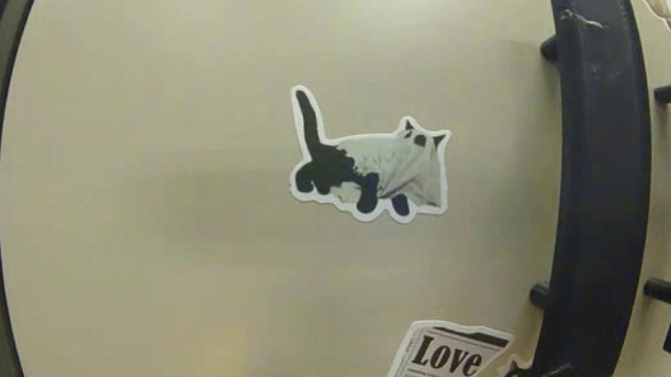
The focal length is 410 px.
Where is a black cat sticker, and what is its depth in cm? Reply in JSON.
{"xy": [374, 172], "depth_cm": 13.2}
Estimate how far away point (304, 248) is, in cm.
13.6
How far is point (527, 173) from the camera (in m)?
0.133
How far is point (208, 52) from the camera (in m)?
0.126
